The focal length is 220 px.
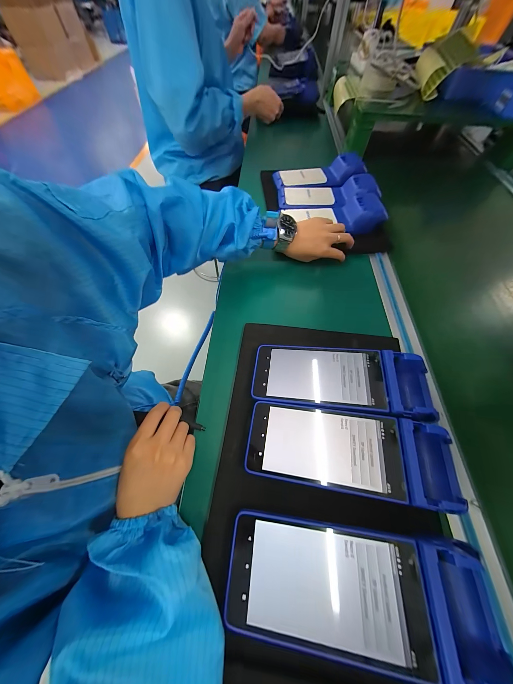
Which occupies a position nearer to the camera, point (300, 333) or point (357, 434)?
point (357, 434)

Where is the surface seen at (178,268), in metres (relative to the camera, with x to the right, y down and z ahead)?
(-0.125, -0.117, 0.351)

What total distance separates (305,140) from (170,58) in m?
0.47

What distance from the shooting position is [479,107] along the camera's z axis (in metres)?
0.62

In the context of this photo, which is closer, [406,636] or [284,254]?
[406,636]

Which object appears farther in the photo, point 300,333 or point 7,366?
point 300,333

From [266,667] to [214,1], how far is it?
217.2cm

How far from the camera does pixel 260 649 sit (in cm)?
18.9

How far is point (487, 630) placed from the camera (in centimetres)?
18.4

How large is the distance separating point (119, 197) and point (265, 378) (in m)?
0.28

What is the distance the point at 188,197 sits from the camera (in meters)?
0.30

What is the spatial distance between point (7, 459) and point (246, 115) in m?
0.97

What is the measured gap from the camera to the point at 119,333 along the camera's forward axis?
0.839 ft

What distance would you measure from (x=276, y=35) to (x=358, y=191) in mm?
1539

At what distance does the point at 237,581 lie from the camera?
7.77 inches

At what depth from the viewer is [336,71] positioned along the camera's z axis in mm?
825

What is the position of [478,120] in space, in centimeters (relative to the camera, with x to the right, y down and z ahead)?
(66.6, -66.7, 65.6)

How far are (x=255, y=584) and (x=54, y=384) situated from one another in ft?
0.79

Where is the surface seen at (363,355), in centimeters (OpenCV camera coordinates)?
(14.0, 1.7, 28.7)

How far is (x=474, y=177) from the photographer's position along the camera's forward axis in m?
0.72

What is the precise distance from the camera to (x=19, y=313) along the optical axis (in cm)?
16.3

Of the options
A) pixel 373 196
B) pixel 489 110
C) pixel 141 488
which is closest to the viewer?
pixel 141 488

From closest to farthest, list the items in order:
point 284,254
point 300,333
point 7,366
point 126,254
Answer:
point 7,366, point 126,254, point 300,333, point 284,254
